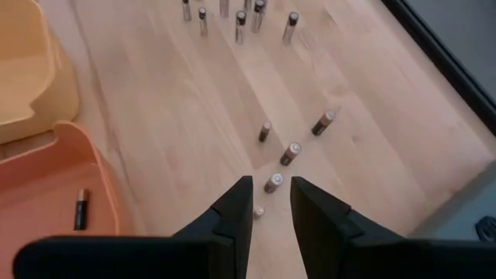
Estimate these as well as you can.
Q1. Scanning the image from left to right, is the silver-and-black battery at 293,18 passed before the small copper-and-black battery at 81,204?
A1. no

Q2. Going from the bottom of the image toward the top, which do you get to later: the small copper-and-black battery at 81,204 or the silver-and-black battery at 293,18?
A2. the silver-and-black battery

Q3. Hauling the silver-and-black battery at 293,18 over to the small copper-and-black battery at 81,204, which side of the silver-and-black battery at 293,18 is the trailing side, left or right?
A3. right

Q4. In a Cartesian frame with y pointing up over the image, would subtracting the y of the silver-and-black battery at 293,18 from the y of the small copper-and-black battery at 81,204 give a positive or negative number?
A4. negative

